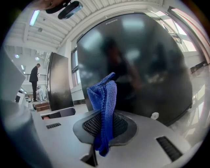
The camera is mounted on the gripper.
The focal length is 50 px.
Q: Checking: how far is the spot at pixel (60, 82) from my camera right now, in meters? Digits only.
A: 0.691
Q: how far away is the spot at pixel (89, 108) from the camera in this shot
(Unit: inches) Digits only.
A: 6.6
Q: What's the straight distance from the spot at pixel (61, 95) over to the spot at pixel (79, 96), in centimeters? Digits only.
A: 36.3
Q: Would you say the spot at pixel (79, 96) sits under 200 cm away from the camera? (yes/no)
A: yes
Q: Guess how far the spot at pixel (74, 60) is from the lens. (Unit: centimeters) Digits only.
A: 155.5
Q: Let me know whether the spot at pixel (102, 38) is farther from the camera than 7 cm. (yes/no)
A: yes
